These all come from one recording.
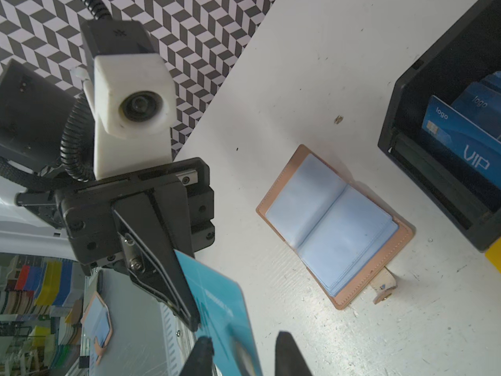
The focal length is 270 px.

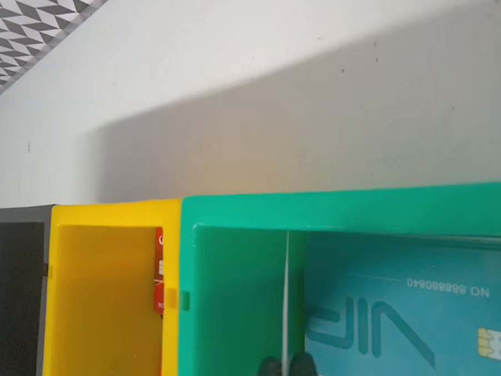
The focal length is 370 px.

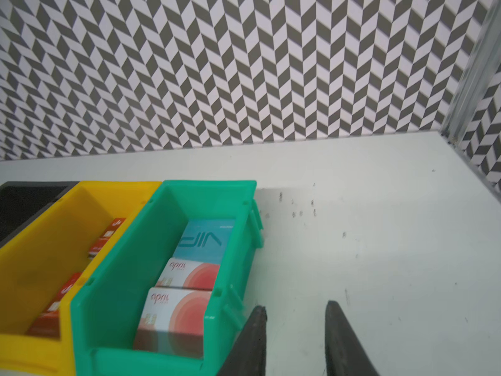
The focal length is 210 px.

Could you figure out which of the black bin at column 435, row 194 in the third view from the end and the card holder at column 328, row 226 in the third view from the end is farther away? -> card holder
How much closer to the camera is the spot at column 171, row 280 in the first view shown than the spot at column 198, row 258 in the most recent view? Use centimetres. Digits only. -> 12.0
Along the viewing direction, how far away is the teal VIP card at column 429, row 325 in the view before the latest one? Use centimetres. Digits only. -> 12.9
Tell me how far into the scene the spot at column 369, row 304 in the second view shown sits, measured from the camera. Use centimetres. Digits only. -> 14.3
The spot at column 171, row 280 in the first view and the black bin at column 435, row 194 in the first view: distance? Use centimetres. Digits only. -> 20.7
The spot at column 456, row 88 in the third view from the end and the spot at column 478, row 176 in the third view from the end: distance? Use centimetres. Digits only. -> 7.4
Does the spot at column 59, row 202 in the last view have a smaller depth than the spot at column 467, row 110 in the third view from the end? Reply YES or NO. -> NO
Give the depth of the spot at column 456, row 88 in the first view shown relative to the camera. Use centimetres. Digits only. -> 24.8
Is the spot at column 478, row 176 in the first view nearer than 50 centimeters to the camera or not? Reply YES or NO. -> YES
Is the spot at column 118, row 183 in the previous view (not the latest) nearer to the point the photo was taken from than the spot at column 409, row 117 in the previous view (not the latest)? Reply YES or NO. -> NO
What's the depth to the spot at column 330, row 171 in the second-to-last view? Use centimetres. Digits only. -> 19.1
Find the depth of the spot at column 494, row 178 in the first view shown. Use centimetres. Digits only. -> 21.0
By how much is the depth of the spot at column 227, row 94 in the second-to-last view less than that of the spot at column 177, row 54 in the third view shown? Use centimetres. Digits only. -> 18.2
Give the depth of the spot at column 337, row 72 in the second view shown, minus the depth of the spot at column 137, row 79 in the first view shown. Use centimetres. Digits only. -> 7.3
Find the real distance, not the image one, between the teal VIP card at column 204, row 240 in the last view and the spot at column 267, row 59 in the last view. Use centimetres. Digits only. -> 32.8
